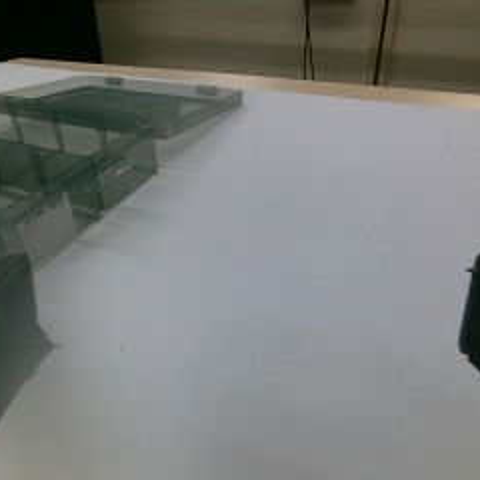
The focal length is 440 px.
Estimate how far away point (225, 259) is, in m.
0.232
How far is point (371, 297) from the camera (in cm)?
20.1
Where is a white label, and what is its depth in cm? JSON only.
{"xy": [47, 229], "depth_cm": 23.2}
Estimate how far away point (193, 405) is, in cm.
16.4
